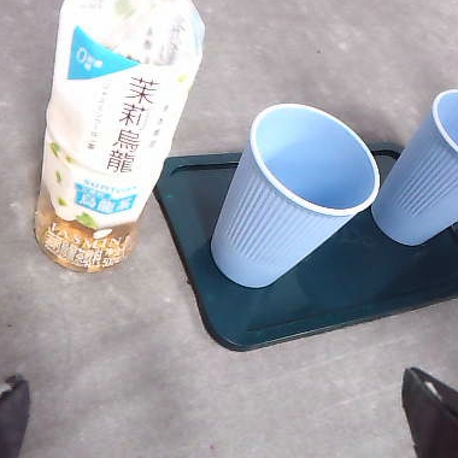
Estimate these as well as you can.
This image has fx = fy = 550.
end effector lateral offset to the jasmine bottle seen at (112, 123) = left 4.9 centimeters
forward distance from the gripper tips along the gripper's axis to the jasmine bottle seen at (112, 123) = 15.1 centimeters
